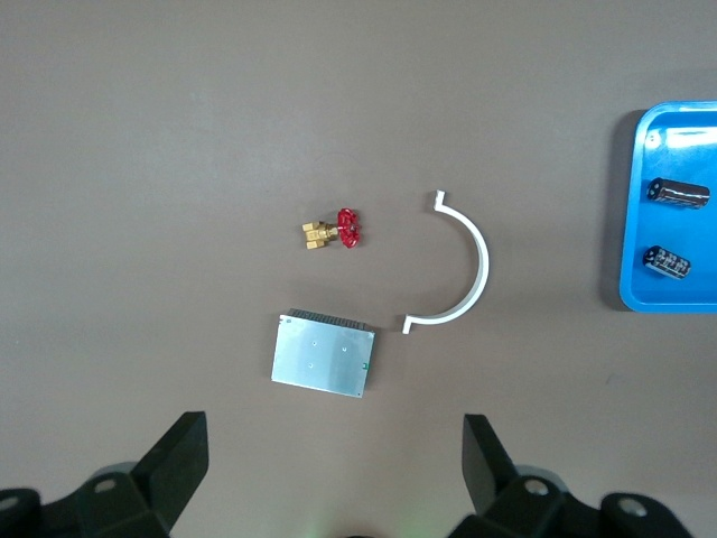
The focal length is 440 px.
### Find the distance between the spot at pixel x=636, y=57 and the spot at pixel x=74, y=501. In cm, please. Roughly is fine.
68 cm

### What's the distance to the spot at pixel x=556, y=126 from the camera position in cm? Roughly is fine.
56 cm

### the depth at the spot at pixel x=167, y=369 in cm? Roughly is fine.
65 cm

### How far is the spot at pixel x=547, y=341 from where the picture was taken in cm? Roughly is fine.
61 cm

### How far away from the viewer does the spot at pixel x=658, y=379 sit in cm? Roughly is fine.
62 cm

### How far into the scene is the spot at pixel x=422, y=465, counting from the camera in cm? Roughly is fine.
66 cm

